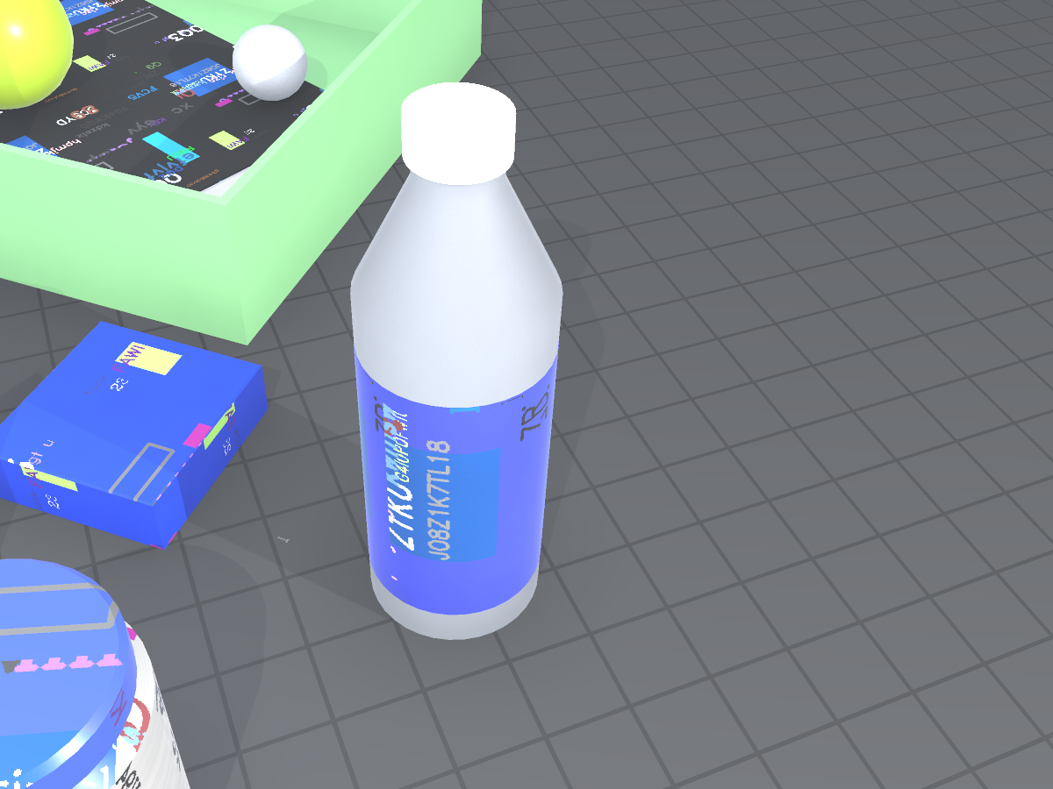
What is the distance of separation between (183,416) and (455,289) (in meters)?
0.180

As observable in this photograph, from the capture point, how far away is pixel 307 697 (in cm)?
39.1

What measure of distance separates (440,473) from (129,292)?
240 millimetres

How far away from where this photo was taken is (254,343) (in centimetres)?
52.1

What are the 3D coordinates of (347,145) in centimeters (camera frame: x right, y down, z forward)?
(-8.8, -12.2, 56.8)

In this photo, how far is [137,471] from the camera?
0.426m

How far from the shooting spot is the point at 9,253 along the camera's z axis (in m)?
0.532

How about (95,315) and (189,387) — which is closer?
(189,387)

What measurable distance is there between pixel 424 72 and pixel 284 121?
8.2cm

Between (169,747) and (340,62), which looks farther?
(340,62)

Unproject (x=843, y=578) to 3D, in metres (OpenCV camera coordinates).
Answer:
(0.120, 0.070, 0.439)

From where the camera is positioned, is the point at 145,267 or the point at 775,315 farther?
the point at 775,315

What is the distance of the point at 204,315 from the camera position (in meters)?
0.515

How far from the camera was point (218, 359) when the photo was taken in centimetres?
47.2

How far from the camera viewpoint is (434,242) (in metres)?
0.309

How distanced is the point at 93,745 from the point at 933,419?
1.221ft

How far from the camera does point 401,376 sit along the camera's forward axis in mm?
328
